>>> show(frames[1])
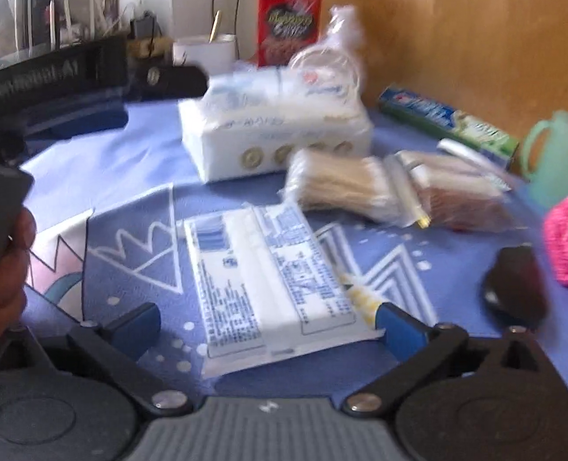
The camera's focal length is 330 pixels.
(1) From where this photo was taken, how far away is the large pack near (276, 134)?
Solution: 23.6cm
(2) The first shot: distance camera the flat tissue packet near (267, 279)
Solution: 16.3cm
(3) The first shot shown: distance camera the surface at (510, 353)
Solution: 7.1cm
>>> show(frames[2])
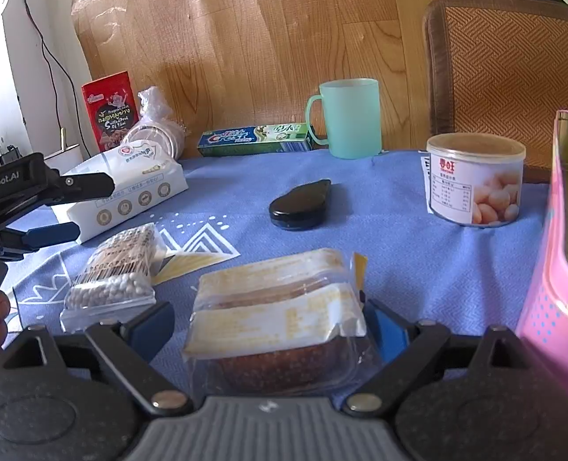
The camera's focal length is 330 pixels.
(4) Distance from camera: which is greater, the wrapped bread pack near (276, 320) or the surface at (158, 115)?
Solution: the surface at (158, 115)
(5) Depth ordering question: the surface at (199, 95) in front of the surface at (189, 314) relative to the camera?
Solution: no
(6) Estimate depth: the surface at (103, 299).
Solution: 16.1cm
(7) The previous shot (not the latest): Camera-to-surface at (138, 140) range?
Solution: 30.2cm
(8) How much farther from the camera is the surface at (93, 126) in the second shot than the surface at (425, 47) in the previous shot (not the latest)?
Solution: 9.6cm
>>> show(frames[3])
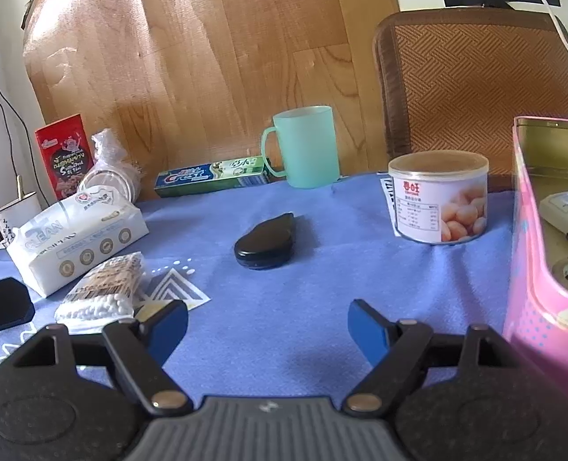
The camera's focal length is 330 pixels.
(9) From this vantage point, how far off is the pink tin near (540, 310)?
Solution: 8.1cm
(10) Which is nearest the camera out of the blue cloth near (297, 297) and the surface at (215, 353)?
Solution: the surface at (215, 353)
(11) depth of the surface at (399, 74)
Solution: 40.8cm
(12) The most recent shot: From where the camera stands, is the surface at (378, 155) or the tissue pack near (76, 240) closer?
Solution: the tissue pack near (76, 240)
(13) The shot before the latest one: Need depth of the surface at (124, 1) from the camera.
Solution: 49.4cm
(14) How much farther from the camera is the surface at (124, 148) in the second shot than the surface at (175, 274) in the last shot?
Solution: 7.9cm
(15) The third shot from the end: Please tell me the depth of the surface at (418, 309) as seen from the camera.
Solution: 16.1cm
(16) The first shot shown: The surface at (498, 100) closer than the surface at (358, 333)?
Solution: no
